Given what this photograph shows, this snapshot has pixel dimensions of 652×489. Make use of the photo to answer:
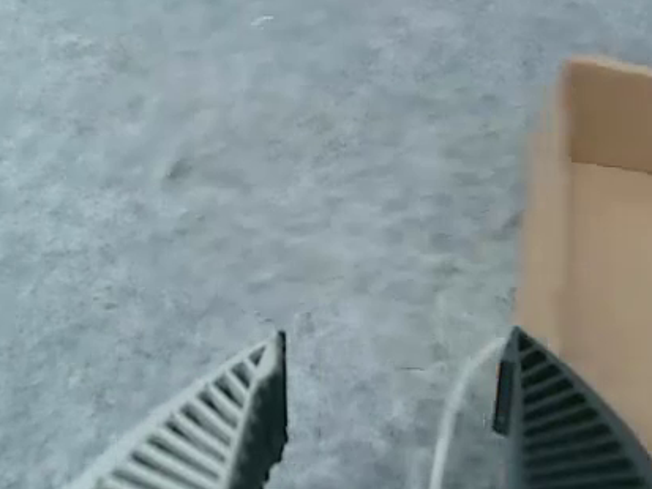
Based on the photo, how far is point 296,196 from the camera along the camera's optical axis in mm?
328

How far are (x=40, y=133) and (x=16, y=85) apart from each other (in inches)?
1.28

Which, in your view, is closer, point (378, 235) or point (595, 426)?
point (595, 426)

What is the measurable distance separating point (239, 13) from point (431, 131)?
0.126 metres

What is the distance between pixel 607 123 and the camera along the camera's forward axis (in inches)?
12.60

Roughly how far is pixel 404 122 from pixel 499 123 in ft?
0.158

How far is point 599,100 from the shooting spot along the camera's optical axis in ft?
1.012

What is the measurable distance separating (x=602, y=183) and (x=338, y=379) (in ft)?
0.535

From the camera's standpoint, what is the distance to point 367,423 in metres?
0.275

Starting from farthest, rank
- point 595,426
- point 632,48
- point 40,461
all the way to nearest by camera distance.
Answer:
point 632,48
point 40,461
point 595,426

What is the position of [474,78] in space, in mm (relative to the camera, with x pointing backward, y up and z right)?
(-370, 87, 78)

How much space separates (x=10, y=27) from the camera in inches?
14.70

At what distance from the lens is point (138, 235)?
315 mm

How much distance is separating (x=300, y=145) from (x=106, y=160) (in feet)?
0.292

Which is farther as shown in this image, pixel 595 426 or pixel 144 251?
pixel 144 251

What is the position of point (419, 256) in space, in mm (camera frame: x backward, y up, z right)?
(-314, -5, 41)

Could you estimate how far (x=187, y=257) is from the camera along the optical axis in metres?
0.310

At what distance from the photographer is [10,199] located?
32.1 cm

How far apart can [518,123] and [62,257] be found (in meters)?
0.223

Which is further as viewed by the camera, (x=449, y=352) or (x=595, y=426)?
(x=449, y=352)

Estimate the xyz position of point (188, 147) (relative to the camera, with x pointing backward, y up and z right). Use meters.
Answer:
(-0.339, 0.046, -0.064)

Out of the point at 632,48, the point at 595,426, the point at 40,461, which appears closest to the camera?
the point at 595,426

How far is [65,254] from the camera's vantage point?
1.014ft
